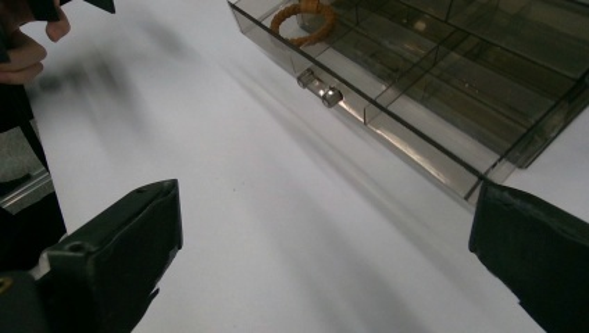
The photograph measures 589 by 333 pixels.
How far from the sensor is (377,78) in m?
0.253

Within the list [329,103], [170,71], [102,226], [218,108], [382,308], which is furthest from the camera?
[170,71]

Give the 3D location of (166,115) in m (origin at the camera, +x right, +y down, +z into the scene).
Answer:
(-0.119, -0.047, 0.281)

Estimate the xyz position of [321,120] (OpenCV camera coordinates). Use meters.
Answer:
(0.022, -0.037, 0.245)

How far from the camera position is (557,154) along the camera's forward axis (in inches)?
7.68

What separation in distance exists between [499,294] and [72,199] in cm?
31.3

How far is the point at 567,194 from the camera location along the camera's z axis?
0.596 ft

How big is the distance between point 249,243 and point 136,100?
19.8 cm

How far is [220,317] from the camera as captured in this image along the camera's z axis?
0.604ft

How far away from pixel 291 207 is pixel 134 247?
151 millimetres

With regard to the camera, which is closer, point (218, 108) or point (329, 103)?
point (329, 103)

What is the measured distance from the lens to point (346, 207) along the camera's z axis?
8.03 inches

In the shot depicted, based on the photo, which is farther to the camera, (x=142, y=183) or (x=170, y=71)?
(x=170, y=71)

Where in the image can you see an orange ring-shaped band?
(302,21)

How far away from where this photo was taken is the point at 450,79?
233 mm

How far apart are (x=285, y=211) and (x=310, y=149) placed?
0.175 ft

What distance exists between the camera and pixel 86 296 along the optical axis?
0.054 meters

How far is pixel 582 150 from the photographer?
0.193 meters

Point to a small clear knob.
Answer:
(331, 96)
